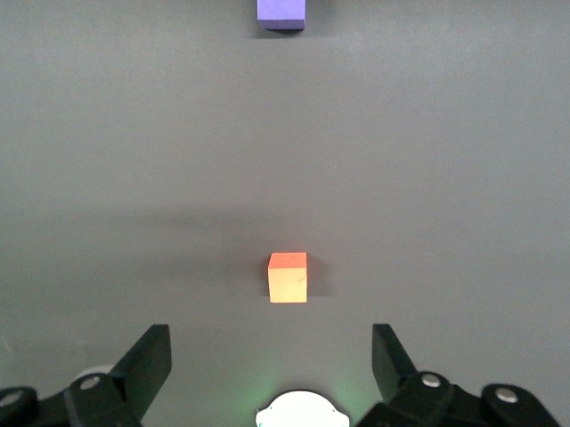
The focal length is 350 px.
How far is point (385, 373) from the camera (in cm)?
12.8
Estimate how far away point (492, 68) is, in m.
0.492
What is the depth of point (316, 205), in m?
0.570
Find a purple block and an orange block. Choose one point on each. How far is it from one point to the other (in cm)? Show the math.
Purple block: at (276, 13), depth ≈ 44.5 cm
Orange block: at (288, 267), depth ≈ 54.9 cm
Offset in the image plane ≈ 34.6 cm
Depth offset = 54.9 - 44.5 = 10.4 cm
Distance = sqrt(offset in the image plane^2 + depth offset^2) = sqrt(34.6^2 + 10.4^2) = 36.1 cm
